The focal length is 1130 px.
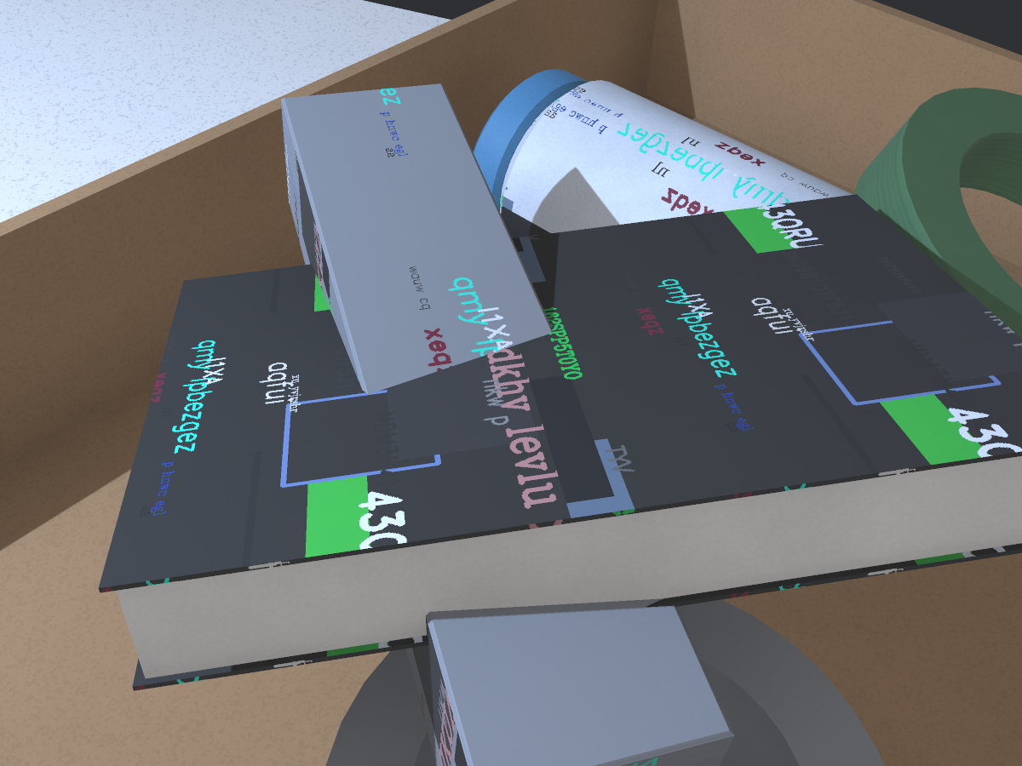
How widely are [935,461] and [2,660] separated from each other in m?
0.226

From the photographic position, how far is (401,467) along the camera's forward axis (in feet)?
0.677

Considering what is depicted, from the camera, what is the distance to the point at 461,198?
27.6 cm

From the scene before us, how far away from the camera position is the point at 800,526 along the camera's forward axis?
0.199m

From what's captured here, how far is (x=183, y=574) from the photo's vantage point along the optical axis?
185mm

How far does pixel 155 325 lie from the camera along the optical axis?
34.5 cm

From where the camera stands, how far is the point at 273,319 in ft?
0.865

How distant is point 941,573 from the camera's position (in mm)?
313

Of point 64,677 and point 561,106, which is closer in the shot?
point 64,677

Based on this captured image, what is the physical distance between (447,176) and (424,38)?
0.114 meters

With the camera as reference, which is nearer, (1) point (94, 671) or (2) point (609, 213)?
(1) point (94, 671)

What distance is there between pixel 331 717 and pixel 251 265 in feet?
0.507

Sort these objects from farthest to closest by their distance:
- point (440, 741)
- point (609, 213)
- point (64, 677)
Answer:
1. point (609, 213)
2. point (64, 677)
3. point (440, 741)

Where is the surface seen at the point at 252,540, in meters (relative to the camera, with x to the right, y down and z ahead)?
(-0.044, 0.027, 0.191)

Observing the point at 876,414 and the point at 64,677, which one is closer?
the point at 876,414

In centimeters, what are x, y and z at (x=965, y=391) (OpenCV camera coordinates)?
(8.6, 0.2, 21.3)

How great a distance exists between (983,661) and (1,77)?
450 millimetres

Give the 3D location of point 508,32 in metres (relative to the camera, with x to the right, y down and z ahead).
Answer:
(-0.001, -0.126, 0.404)

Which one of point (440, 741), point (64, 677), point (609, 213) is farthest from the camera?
point (609, 213)

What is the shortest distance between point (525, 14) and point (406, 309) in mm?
198

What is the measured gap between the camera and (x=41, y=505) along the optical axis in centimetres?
31.8

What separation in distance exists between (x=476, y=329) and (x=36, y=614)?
0.144 meters

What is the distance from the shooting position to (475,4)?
87.5 centimetres
